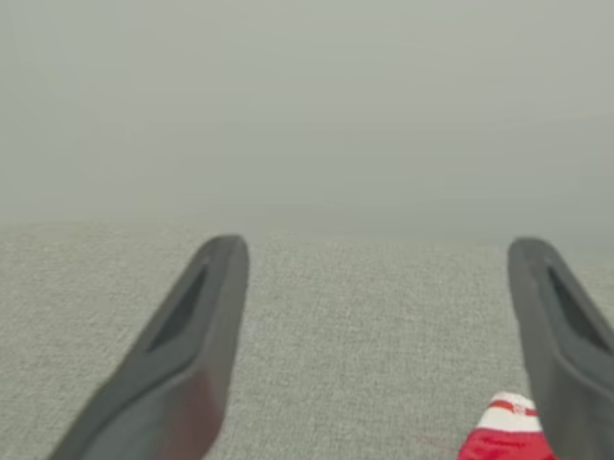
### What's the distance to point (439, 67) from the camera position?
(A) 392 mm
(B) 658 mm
B

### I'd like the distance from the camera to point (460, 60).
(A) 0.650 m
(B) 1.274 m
A

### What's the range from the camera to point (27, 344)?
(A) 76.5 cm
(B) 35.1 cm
B

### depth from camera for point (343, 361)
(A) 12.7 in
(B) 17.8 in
A

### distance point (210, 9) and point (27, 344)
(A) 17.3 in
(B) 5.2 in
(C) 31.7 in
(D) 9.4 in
A

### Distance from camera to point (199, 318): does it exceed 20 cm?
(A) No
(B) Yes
A

